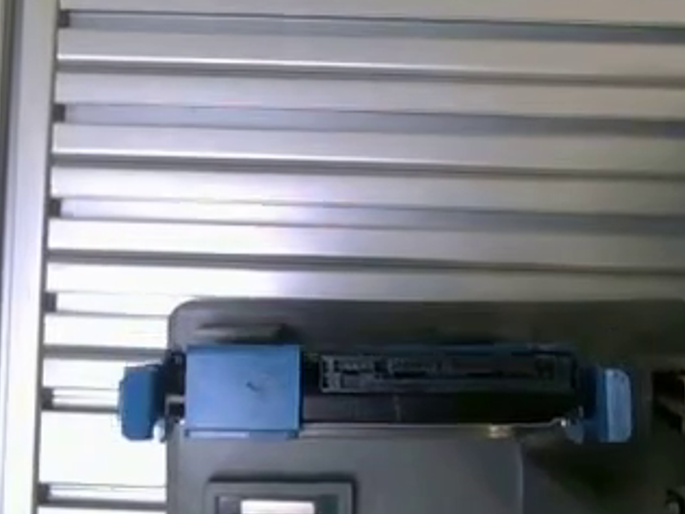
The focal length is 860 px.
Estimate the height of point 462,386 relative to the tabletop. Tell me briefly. It's 155 mm up.
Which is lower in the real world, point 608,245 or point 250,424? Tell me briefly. It's point 608,245.
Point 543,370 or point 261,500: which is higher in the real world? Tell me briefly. Point 543,370 is higher.
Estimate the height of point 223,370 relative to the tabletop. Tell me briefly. It's 160 mm up.
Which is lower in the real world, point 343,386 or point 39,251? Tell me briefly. Point 39,251 is lower.
